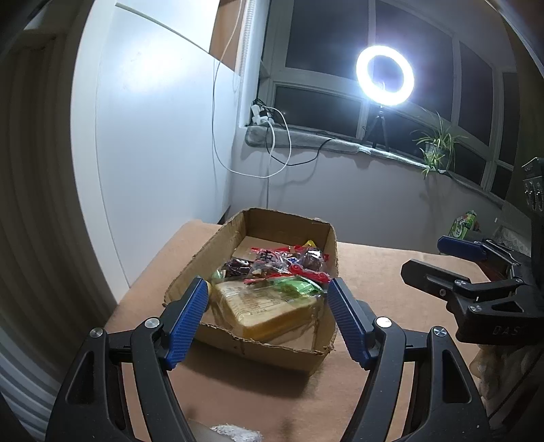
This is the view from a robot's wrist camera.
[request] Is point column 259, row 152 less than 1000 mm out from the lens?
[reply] Yes.
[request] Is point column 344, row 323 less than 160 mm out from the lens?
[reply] Yes.
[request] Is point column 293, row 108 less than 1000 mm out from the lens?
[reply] No.
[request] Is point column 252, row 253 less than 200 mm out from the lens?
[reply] No.
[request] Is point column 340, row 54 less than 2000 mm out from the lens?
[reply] Yes.
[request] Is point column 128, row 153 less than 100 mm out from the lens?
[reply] No.
